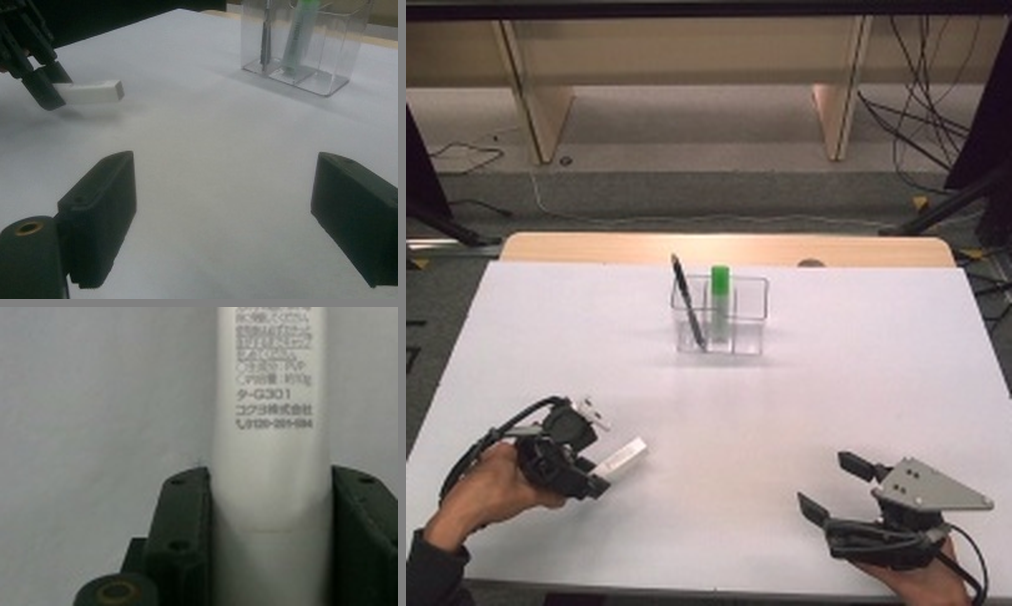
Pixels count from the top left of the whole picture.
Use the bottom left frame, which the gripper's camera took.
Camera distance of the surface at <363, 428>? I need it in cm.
12.6 centimeters

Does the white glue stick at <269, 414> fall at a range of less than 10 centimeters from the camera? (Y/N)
Y

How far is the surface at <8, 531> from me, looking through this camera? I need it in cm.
12.1 centimeters

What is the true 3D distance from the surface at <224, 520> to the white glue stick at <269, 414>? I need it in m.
0.018 meters

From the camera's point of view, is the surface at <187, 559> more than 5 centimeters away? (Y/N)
Y

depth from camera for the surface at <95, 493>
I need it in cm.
12.3 centimeters

